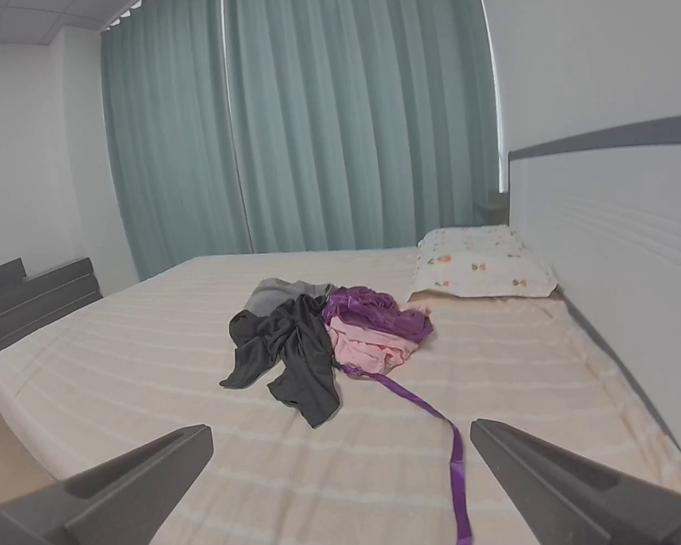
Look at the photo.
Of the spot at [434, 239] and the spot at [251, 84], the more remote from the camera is the spot at [251, 84].
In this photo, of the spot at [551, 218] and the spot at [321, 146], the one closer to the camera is the spot at [551, 218].
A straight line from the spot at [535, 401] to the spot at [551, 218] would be 616 mm long.
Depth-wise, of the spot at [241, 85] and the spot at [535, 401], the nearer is the spot at [535, 401].
